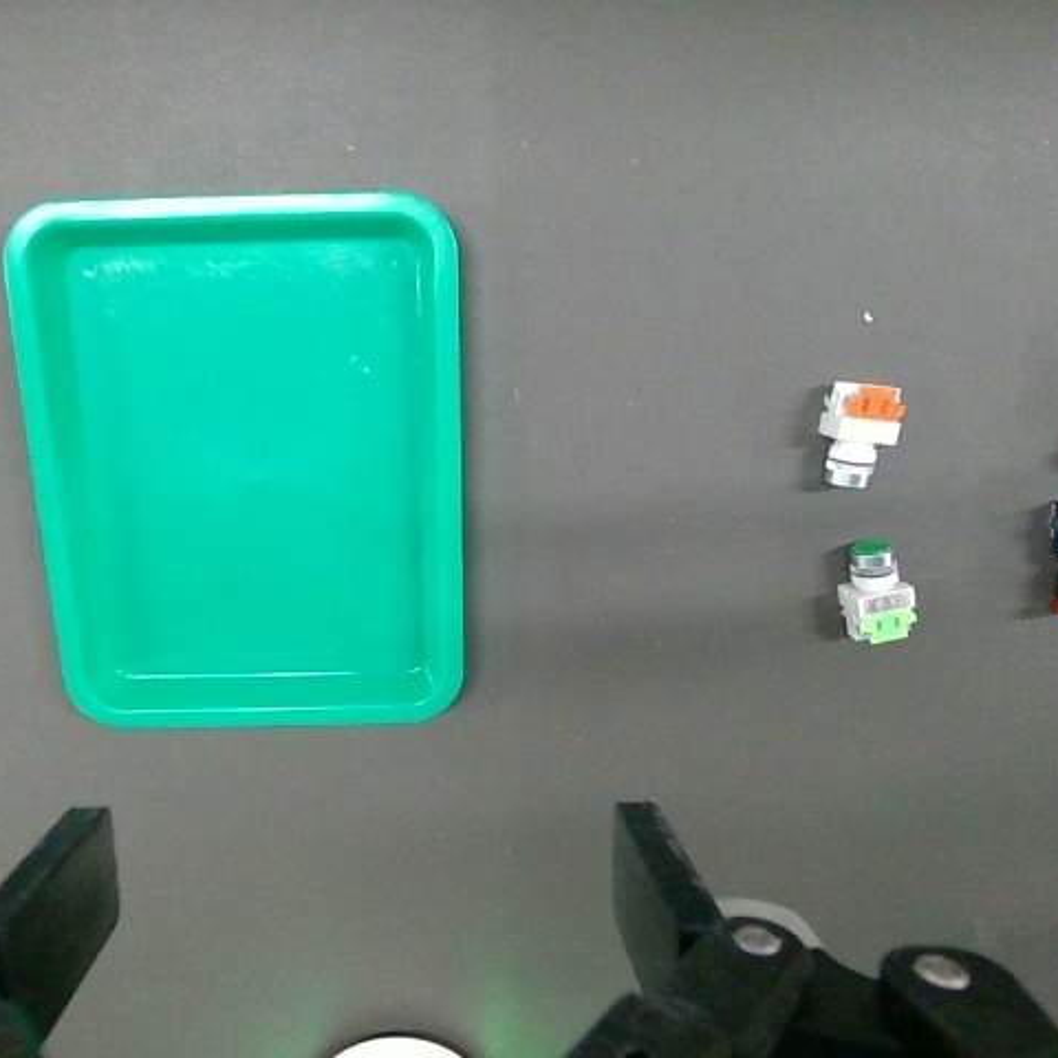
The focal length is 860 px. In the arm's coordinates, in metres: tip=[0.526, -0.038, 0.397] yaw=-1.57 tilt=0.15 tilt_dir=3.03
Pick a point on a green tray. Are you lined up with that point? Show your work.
Green tray: pixel (241, 362)
Spot straight below the gripper: (414, 491)
Gap right in the picture ≈ -0.106 m
Gap up in the picture ≈ 0.084 m
Picture right, in the arm's axes = (cos(yaw), sin(yaw)) = (cos(-1.57), sin(-1.57)) = (0.001, -1.000)
Picture up, in the arm's axes = (-sin(yaw), cos(yaw)) = (1.000, 0.001)
Move = gap right × picture right + gap up × picture up = -0.106 × (0.001, -1.000) + 0.084 × (1.000, 0.001) = (0.084, 0.106) m
Target = tip + move = (0.526, -0.038) + (0.084, 0.106) = (0.610, 0.068) m
Distance to move = √(0.084² + 0.106²) = 0.135 m
Lined up (within 0.02 m)? 0.135 ≥ 0.02, so no
